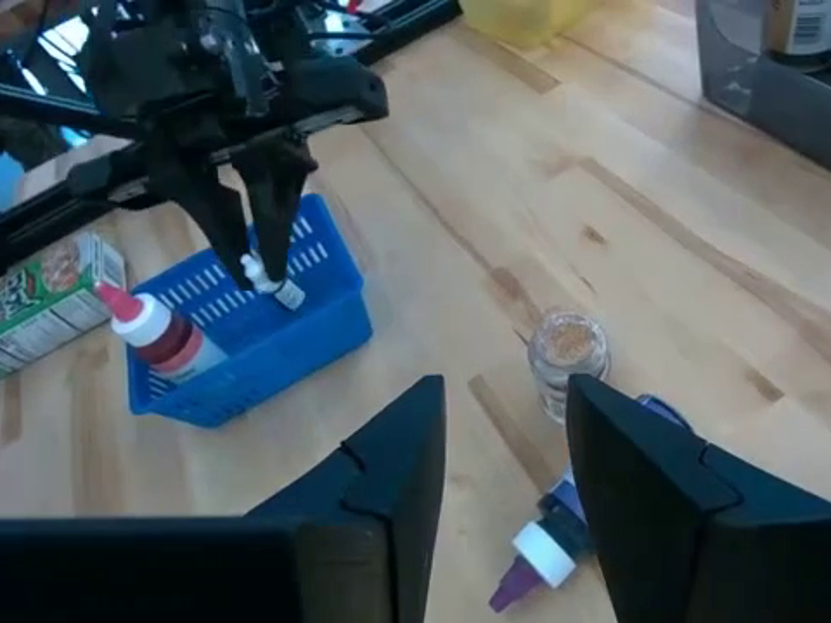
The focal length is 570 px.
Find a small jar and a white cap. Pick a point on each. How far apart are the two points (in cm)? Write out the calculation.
Small jar: pixel (568, 352), depth ~ 26.7 cm
White cap: pixel (539, 547), depth ~ 24.5 cm
Gap across the image ~ 8.6 cm
Depth gap = 26.7 - 24.5 = 2.2 cm
Distance = sqrt(gap across the image**2 + depth gap**2) = sqrt(8.6**2 + 2.2**2) = 8.9 cm
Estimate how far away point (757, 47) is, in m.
0.42
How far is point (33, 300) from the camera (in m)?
0.44
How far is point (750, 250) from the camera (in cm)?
34.2
